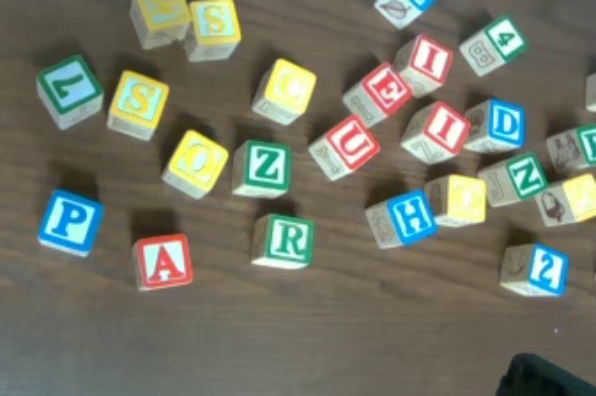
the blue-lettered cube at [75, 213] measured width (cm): 3.1
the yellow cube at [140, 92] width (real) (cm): 3.1
